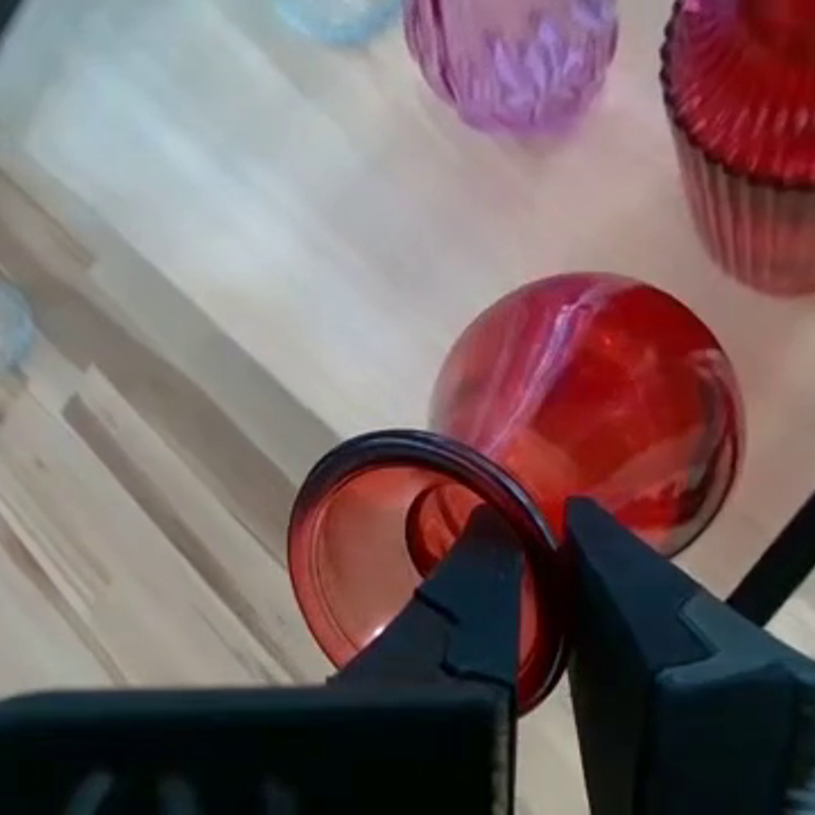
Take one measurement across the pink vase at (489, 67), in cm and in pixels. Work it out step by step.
Physical span ≈ 5.2 cm
Opposite edges: (422, 67), (605, 67)
Span in the image = 605 − 422 = 183 px
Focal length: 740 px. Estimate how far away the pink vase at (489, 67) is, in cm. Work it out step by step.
Distance from the camera = focal length × physical span ÷ span in the image = 740 × 5.2 ÷ 183 = 21.0 cm
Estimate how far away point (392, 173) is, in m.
0.264
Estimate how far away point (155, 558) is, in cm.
47.1
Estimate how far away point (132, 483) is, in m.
0.482
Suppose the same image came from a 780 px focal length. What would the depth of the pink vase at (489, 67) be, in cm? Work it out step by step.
Distance from the camera = focal length × physical span ÷ span in the image = 780 × 5.2 ÷ 183 = 22.2 cm
